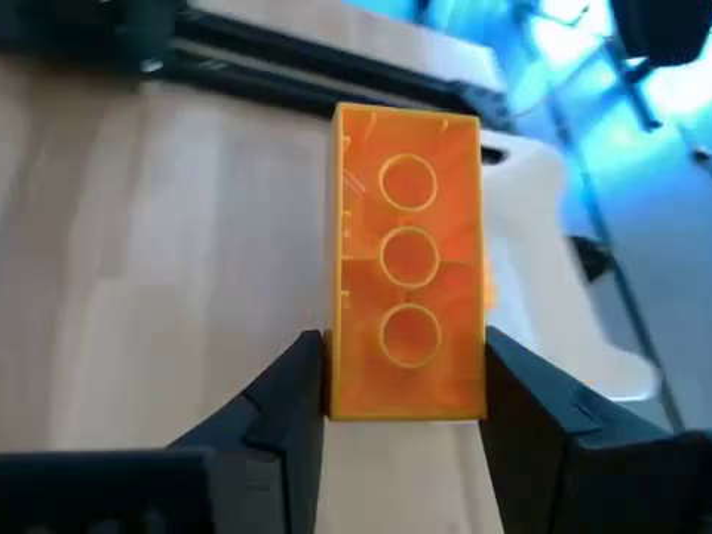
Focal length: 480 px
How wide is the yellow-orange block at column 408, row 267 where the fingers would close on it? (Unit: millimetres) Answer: Looks like 31 millimetres.
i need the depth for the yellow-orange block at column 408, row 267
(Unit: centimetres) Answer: It's roughly 9.6 centimetres from the lens.
